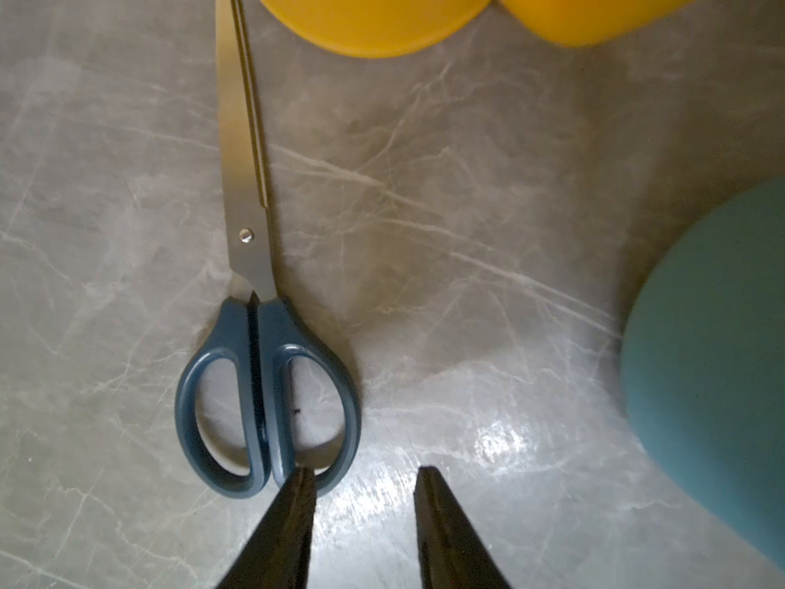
Before grasping the scissors located at 258,334, what lateral and vertical alignment move is needed in meters? Number only. Positive means right and down.
=> (-0.036, -0.023)
How far does the arm still need to advance before the fingertips are even with the scissors located at 258,334 in meters? Number only.
=> 0.038
